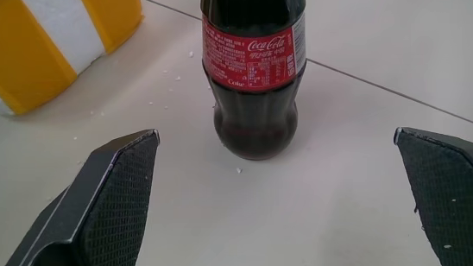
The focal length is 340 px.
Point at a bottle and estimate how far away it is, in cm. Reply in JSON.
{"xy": [252, 3], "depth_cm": 14.1}
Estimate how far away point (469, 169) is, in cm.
7.0
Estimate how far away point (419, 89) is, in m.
0.263
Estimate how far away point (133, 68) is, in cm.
30.6
